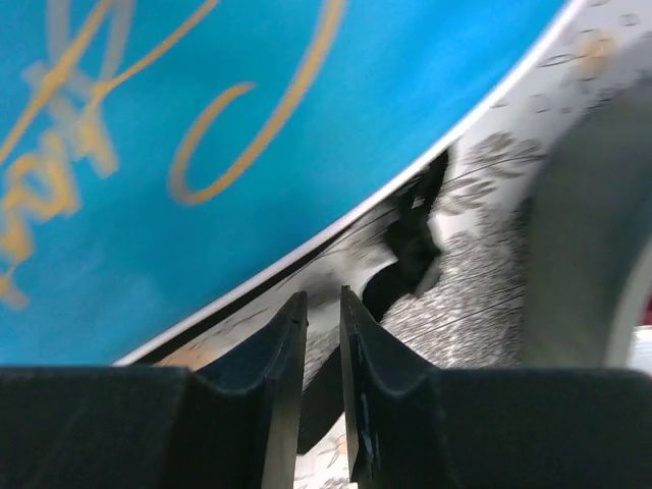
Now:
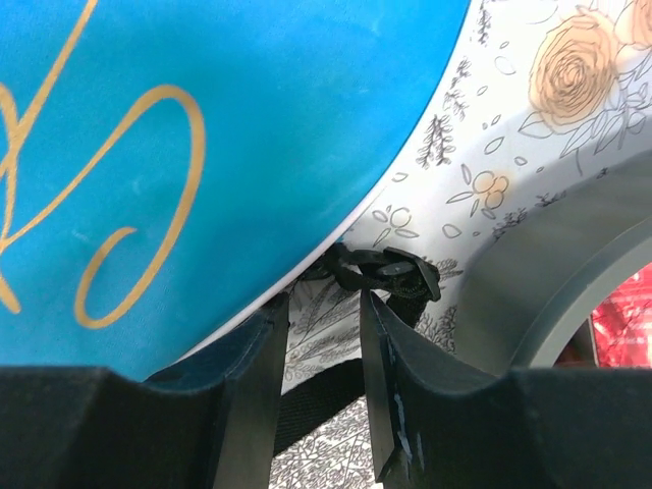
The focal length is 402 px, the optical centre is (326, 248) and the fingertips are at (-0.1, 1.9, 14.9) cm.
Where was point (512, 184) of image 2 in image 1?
[614, 51]
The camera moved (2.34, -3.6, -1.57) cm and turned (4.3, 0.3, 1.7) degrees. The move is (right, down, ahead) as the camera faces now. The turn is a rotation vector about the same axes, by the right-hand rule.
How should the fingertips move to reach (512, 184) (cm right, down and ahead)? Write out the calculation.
In image 1: (614, 51)
Lens distortion: small
Without the rotation = (614, 51) rotated by (-4.3, -0.3, -1.7) degrees = (596, 80)
Parallax in y = 80 - 184 = -104 px
Pixels from centre = 80 - 248 = -168 px
Depth = (focal length × move down - pixels from centre × move ahead) / parallax = (402 × (-3.6) - (-168) × (-1.57)) / (-104) = (-1447.2 - 263.76) / (-104) = -1710.96 / (-104) = 16.5 cm
Right of the camera = (x - centre x) × depth / focal length = (512 - 326) × 16.5 / 402 = 7.6 cm
Down from the camera = (y - centre y) × depth / focal length = (184 - 248) × 16.5 / 402 = -2.6 cm
From the fingertips = (right, down, depth) - fingertips = (7.6, -2.6, 16.5) - (-0.1, 1.9, 14.9) = (7.7, -4.5, 1.6) cm
Between the fingers? no
